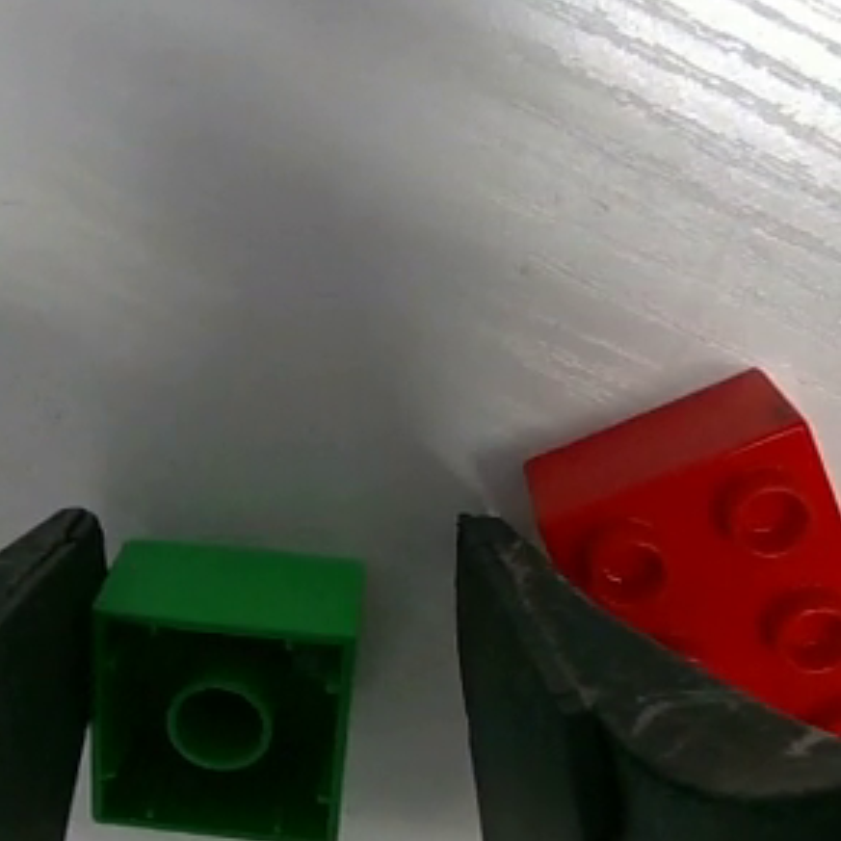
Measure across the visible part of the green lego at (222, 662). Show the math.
Actual size ~ 3.7 cm
Opposite edges: (204, 834), (235, 547)
Size in the image = sqrt((235 - 204)**2 + (834 - 547)**2) = 289 px
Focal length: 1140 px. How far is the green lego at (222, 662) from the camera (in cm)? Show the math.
Depth = focal length * actual size / size in the image = 1140 * 3.7 / 289 = 14.6 cm
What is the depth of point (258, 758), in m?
0.14
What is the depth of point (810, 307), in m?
0.14
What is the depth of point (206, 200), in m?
0.14
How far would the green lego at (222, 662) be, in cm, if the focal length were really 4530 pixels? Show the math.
Depth = focal length * actual size / size in the image = 4530 * 3.7 / 289 = 58.0 cm
